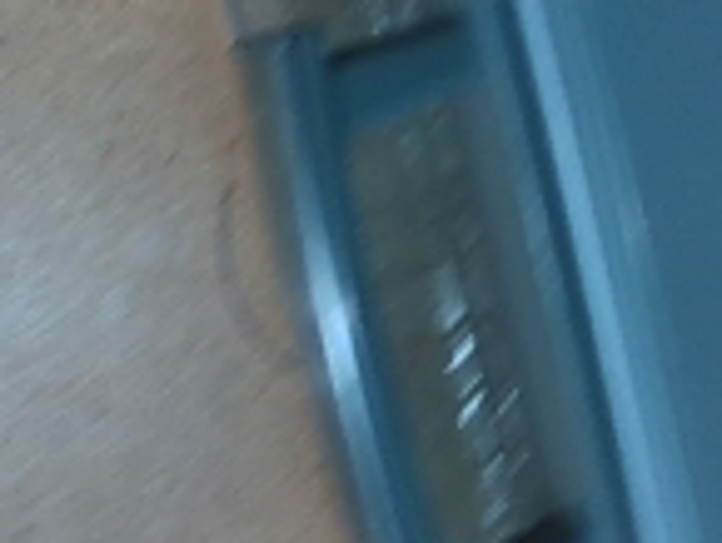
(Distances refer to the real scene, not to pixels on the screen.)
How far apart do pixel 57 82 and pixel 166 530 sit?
0.526 feet

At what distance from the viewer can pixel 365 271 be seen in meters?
0.274

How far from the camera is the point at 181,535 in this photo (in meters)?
0.542

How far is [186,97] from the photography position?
1.685 feet

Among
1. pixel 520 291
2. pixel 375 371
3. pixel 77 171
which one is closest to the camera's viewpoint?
pixel 375 371

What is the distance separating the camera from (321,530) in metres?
0.552

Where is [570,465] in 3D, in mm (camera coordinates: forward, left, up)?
(308, -42, -39)

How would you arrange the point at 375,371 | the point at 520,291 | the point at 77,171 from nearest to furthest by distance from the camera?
the point at 375,371
the point at 520,291
the point at 77,171

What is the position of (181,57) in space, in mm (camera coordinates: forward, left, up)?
(511, 61, 72)

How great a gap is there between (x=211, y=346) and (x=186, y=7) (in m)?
0.117

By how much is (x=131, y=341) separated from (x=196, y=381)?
0.088ft

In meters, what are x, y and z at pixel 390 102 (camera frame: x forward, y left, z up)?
(0.276, -0.005, 0.031)

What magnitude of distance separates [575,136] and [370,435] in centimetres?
6.8

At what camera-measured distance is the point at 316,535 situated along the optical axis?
0.552m

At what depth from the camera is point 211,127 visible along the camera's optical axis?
0.517m

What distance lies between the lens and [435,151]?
1.018 ft

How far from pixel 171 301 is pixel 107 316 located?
22 mm

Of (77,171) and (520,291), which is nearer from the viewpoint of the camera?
(520,291)

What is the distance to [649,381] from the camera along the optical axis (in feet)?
0.979

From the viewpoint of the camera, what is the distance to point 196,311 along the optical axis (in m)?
0.528

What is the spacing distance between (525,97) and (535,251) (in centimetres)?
3.0
